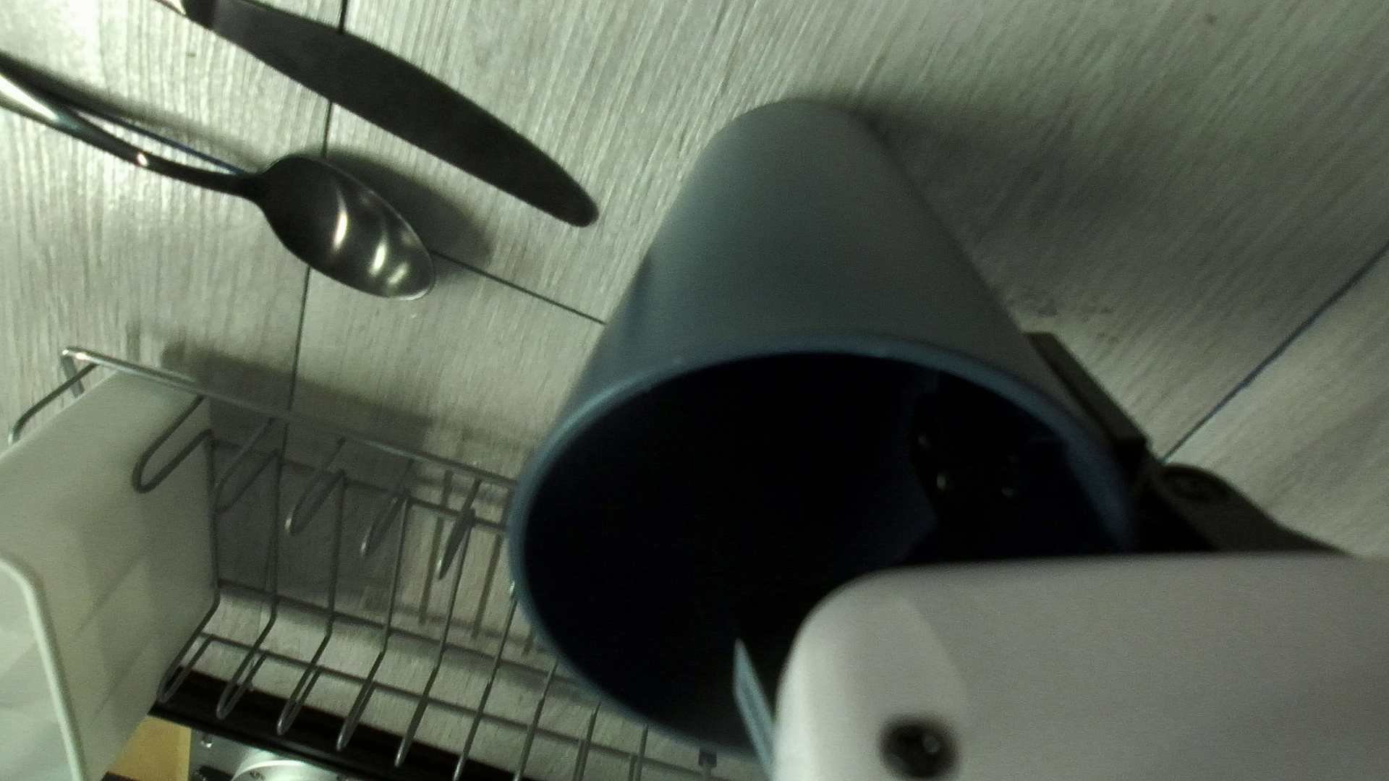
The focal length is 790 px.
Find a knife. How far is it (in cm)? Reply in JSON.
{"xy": [325, 58], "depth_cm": 22.9}
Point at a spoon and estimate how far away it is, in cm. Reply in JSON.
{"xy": [335, 223], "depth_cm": 25.2}
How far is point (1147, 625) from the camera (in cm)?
7.7
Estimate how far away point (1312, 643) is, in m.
0.075
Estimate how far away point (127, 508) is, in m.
0.261
